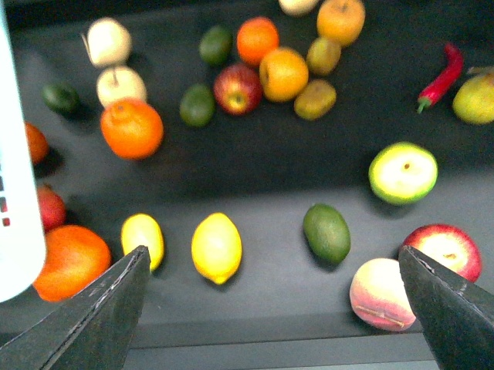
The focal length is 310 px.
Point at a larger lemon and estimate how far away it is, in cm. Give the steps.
Pixel: (216, 247)
Opposite edges: (197, 228), (238, 269)
Size in pixels = sqrt((238 - 197)^2 + (269 - 228)^2) = 58 px
Real size ≈ 7.5 cm
Depth = focal length * real size / size in pixels = 310 * 7.5 / 58 = 40.1 cm
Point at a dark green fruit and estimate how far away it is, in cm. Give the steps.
Pixel: (326, 230)
Opposite edges: (312, 205), (341, 262)
Size in pixels = sqrt((341 - 312)^2 + (262 - 205)^2) = 64 px
Real size ≈ 8.4 cm
Depth = focal length * real size / size in pixels = 310 * 8.4 / 64 = 40.7 cm
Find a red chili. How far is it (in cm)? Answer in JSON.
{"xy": [440, 76], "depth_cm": 53.0}
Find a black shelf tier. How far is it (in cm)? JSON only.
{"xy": [271, 178], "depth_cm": 48.7}
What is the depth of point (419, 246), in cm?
36.5
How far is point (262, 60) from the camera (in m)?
0.528
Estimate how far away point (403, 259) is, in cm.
10.0
